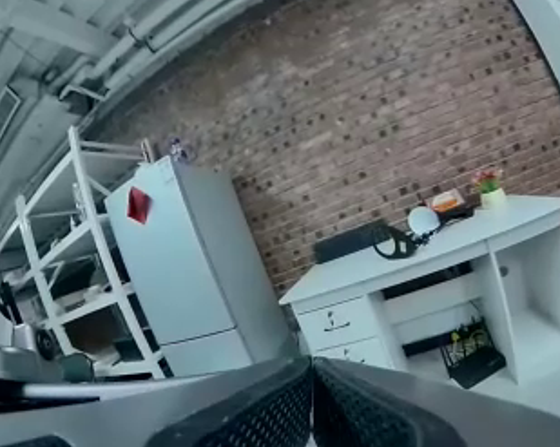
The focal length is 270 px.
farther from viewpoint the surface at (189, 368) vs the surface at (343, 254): The surface at (343, 254).
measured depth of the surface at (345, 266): 4 feet.
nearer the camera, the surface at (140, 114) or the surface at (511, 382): The surface at (511, 382).
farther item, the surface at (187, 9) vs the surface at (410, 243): The surface at (187, 9).
